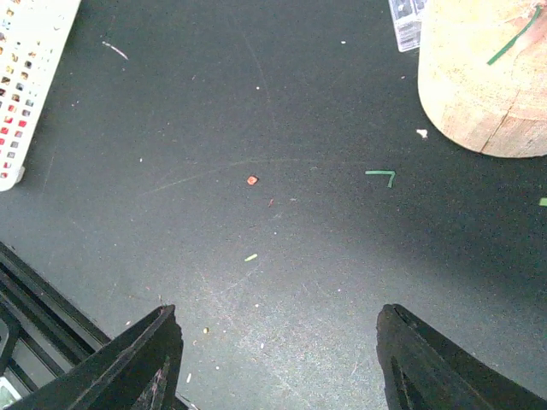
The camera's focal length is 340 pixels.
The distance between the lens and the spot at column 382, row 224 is 7.6 inches.
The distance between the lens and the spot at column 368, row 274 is 7.6 inches.
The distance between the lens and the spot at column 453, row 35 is 5.5 inches.
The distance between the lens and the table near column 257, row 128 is 9.2 inches.
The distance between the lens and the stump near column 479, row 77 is 5.3 inches.
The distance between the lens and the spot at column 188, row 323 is 9.4 inches.
